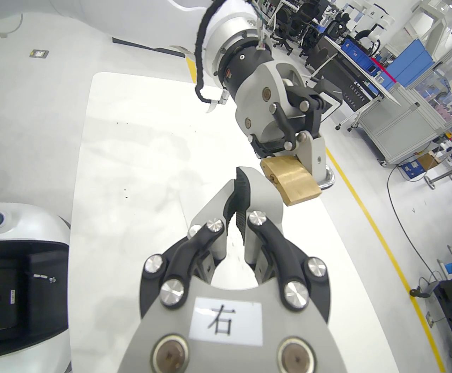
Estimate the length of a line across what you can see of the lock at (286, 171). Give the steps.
Physical size ~ 4.7 cm
Edges: (275, 156), (306, 200)
Size in the image = sqrt((306 - 275)**2 + (200 - 156)**2) = 54 px
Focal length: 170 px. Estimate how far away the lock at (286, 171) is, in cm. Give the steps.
Depth = focal length * physical size / size in the image = 170 * 4.7 / 54 = 14.8 cm
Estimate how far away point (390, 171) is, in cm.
269.4
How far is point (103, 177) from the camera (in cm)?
33.4
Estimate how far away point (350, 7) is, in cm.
331.4
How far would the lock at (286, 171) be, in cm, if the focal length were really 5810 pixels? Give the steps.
Depth = focal length * physical size / size in the image = 5810 * 4.7 / 54 = 505.7 cm
